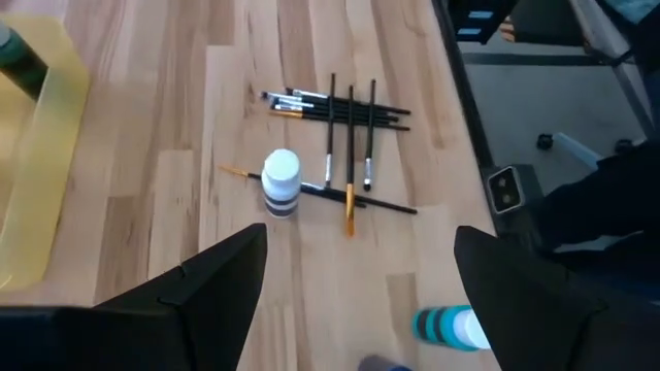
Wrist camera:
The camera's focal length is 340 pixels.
Suppose a toss meant for the white cap @ [468, 330] hit the white-capped bottle @ [281, 174] instead. Did it go wide to the right or left of the target, as seen by the camera? Left
Hit the white cap @ [468, 330] sideways toward the nearest side edge of the frame. Which way is that, left or right? Right
To bring the white-capped bottle @ [281, 174] and the gripper together by moving only the white-capped bottle @ [281, 174], which way should it go in the camera view: left or right? Right
